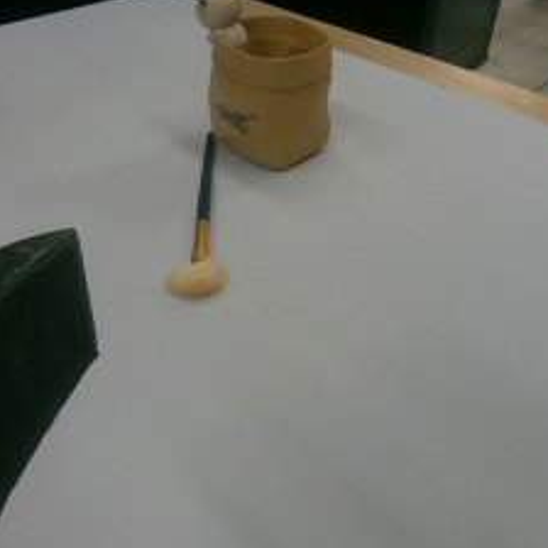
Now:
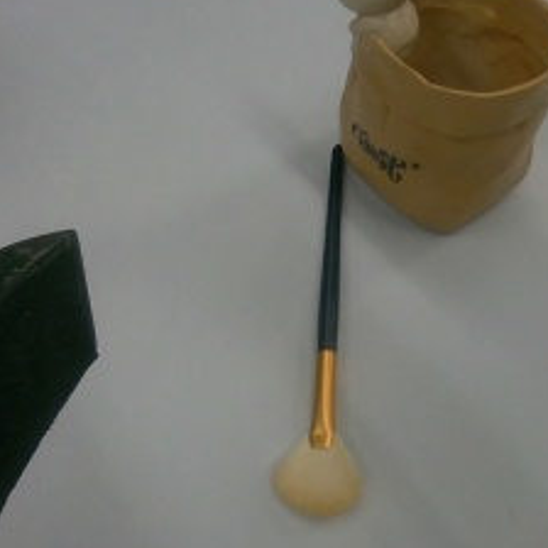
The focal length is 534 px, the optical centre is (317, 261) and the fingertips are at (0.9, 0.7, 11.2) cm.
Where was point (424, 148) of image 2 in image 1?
[256, 101]
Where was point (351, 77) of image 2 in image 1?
[212, 76]
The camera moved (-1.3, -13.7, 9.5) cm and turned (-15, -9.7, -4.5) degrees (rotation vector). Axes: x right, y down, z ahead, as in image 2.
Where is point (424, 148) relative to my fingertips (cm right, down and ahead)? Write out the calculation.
Match in image 1: (256, 101)
Lens distortion: small
With the camera's turn undone = (256, 101) rotated by (15, 9.7, 4.5) degrees = (365, -69)
Parallax in y = -69 - 148 = -217 px
Pixels from centre = -69 - 261 = -330 px
Depth = (focal length * move down - pixels from centre * move ahead) / parallax = (534 * (-13.7) - (-330) * 9.5) / (-217) = (-7315.8 - (-3135)) / (-217) = -4180.8 / (-217) = 19.3 cm
Right of the camera = (x - centre x) * depth / focal length = (424 - 317) * 19.3 / 534 = 3.9 cm
Down from the camera = (y - centre y) * depth / focal length = (148 - 261) * 19.3 / 534 = -4.1 cm
Offset = (right, down, depth) - fingertips = (3.9, -4.1, 19.3) - (0.9, 0.7, 11.2) = (3.0, -4.8, 8.1) cm
Between the fingers? no
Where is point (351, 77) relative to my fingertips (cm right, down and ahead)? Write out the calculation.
Match in image 1: (212, 76)
Lens distortion: small
With the camera's turn undone = (212, 76) rotated by (15, 9.7, 4.5) degrees = (318, -101)
Parallax in y = -101 - 77 = -178 px
Pixels from centre = -101 - 261 = -362 px
Depth = (focal length * move down - pixels from centre * move ahead) / parallax = (534 * (-13.7) - (-362) * 9.5) / (-178) = (-7315.8 - (-3439)) / (-178) = -3876.8 / (-178) = 21.8 cm
Right of the camera = (x - centre x) * depth / focal length = (351 - 317) * 21.8 / 534 = 1.4 cm
Down from the camera = (y - centre y) * depth / focal length = (77 - 261) * 21.8 / 534 = -7.5 cm
Offset = (right, down, depth) - fingertips = (1.4, -7.5, 21.8) - (0.9, 0.7, 11.2) = (0.5, -8.2, 10.6) cm
Between the fingers? no
